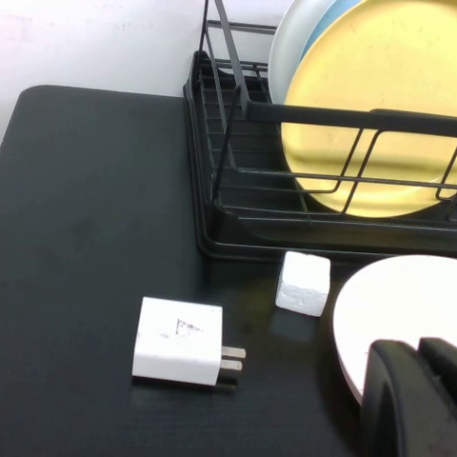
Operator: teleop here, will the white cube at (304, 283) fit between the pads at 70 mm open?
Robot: yep
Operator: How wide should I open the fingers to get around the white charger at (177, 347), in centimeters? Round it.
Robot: 5
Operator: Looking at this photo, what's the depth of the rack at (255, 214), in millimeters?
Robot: 487
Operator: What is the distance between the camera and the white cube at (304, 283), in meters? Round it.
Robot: 0.41
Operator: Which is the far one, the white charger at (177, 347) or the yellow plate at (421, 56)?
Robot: yellow plate
